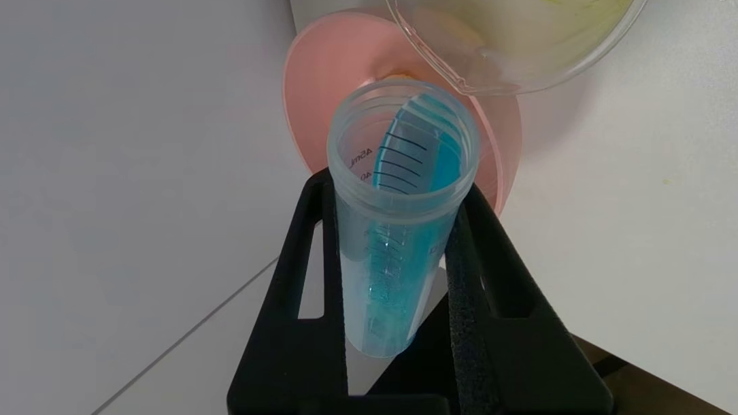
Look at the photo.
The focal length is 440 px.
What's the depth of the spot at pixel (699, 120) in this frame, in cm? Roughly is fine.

21 cm

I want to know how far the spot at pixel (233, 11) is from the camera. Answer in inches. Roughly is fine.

12 in

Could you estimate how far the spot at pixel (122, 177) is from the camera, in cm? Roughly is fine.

27 cm

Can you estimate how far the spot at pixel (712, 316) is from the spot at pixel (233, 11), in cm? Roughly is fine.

36 cm

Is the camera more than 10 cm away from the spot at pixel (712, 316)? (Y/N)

Y

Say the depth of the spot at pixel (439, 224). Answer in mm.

104 mm

